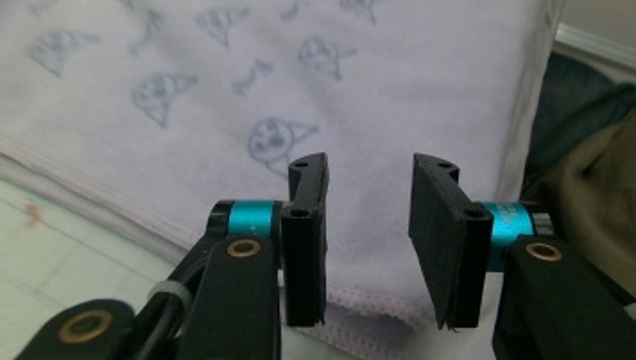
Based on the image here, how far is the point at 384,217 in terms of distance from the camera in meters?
0.154

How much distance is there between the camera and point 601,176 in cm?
24.3

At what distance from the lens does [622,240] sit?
208 millimetres

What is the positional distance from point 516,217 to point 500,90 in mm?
126

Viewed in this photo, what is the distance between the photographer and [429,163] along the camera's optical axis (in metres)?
0.104

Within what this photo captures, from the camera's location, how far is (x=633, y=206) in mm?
216

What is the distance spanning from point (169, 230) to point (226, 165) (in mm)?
35

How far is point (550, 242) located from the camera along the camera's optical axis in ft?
0.234

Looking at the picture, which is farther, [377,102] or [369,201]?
[377,102]

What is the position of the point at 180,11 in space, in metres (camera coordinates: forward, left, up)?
(0.205, 0.073, 0.090)

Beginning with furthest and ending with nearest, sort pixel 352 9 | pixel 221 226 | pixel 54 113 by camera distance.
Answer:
pixel 352 9 > pixel 54 113 > pixel 221 226

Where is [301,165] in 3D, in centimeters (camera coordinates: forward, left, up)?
(10.7, 0.4, 0.4)

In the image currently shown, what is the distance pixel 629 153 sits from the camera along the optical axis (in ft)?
0.794

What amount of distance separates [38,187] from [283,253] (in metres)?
0.132

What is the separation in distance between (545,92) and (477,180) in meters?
0.188

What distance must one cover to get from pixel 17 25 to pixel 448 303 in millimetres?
236

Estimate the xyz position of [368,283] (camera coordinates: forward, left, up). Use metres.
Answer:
(0.131, -0.017, -0.035)

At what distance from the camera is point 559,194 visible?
0.240 m

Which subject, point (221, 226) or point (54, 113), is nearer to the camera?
point (221, 226)

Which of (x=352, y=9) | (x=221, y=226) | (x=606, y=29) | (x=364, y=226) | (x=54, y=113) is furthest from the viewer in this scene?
(x=606, y=29)

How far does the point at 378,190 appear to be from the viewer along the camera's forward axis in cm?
16.1

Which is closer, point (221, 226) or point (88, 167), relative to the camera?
point (221, 226)

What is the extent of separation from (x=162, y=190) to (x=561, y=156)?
10.79 inches
